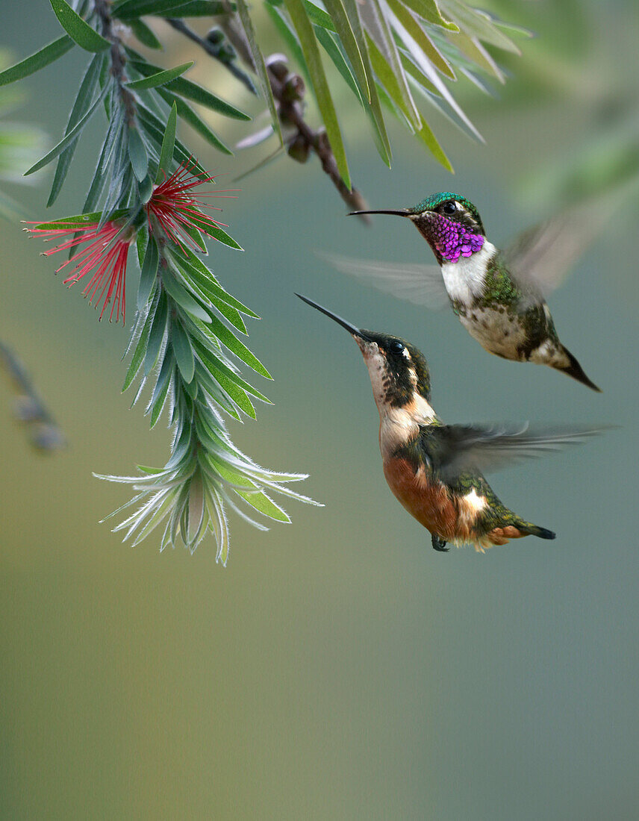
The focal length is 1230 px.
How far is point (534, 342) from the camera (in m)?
0.248
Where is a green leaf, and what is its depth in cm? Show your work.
Pixel: (73, 122)
Edges: (48, 207), (96, 54)
Span in the image = √((96 − 48)² + (207 − 54)²) = 160 px
Actual span ≈ 3.4 cm
Depth = focal length × actual span ÷ span in the image = 1230 × 3.4 ÷ 160 = 26.1 cm
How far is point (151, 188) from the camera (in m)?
0.239
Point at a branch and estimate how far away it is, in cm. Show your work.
Pixel: (285, 104)
Edges: (170, 19), (369, 221)
Span in the image = √((369 − 170)² + (221 − 19)²) = 284 px
Actual span ≈ 6.5 cm
Depth = focal length × actual span ÷ span in the image = 1230 × 6.5 ÷ 284 = 28.2 cm
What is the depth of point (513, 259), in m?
0.254
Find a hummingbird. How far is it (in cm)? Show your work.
Pixel: (444, 449)
Edges: (299, 294), (540, 538)
Span in the image = √((540 − 299)² + (538 − 294)²) = 343 px
Actual span ≈ 7.1 cm
Depth = focal length × actual span ÷ span in the image = 1230 × 7.1 ÷ 343 = 25.5 cm
